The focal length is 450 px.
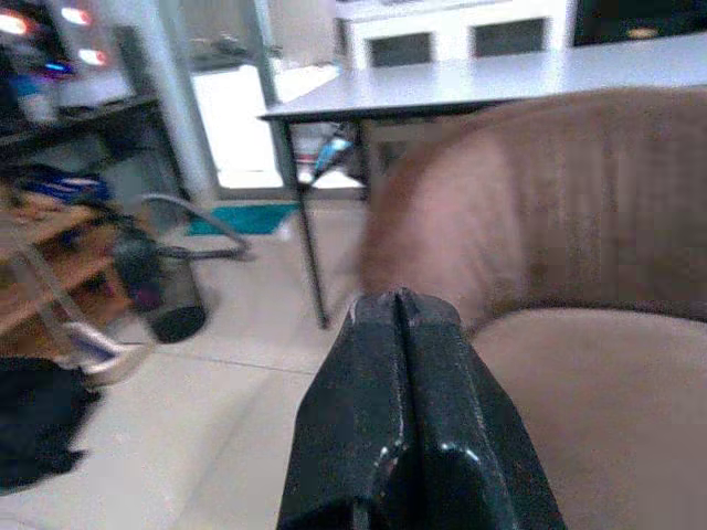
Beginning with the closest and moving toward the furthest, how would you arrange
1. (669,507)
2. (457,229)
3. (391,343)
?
1. (391,343)
2. (669,507)
3. (457,229)

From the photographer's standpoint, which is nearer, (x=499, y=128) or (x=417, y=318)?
(x=417, y=318)

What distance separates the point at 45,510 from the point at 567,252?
119.3 cm

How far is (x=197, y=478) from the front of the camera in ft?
3.263

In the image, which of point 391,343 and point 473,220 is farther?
point 473,220

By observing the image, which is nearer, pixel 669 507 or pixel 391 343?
pixel 391 343

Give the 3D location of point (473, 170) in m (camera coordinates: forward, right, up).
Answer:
(0.747, 0.190, 0.162)

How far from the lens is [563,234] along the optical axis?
762mm

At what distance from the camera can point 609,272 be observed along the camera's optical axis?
30.01 inches

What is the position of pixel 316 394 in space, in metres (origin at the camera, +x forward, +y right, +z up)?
(0.070, -0.007, -0.020)

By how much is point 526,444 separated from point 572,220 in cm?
77.7

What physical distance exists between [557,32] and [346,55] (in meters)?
0.658

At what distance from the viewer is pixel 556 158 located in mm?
756

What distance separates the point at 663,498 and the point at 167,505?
2.977ft

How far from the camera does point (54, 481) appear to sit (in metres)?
1.031

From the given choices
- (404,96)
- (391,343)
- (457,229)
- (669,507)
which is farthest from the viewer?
(404,96)

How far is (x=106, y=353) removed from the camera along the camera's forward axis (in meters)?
1.278

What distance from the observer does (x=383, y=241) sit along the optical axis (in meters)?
0.671

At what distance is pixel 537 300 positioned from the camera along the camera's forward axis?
0.816 metres

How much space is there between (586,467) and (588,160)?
482 millimetres

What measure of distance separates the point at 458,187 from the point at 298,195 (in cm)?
55.7

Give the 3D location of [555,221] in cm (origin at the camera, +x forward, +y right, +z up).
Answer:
(76.0, 33.2, 7.9)

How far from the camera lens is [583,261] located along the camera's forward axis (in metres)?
0.766
